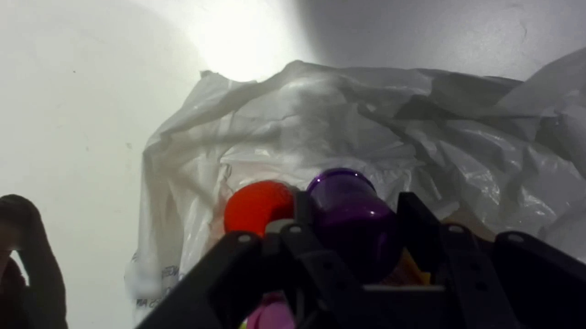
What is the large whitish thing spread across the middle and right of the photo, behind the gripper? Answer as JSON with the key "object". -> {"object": "plastic bag"}
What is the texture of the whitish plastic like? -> Crinkled and slightly see-through
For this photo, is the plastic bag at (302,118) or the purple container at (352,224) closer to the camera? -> the purple container
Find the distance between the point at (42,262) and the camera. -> ~9.1 inches
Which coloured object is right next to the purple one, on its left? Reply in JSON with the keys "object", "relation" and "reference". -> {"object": "red rounded object", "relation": "left of", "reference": "purple object"}
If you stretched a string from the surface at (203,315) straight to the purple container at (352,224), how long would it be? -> ~3.3 inches
